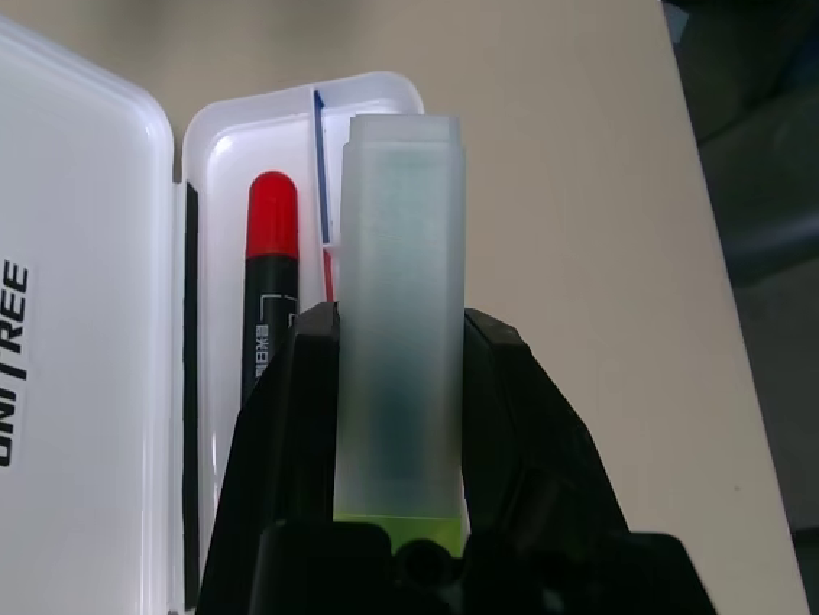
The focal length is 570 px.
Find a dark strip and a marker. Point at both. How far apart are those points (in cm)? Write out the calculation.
Dark strip: pixel (190, 298), depth ≈ 19.4 cm
Marker: pixel (271, 274), depth ≈ 18.3 cm
Gap in the image plane ≈ 3.0 cm
Depth gap = 19.4 - 18.3 = 1.1 cm
Distance = sqrt(gap in the image plane^2 + depth gap^2) = sqrt(3.0^2 + 1.1^2) = 3.2 cm
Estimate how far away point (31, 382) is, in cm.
15.2
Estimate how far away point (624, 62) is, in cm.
19.3
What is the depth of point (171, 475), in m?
0.173
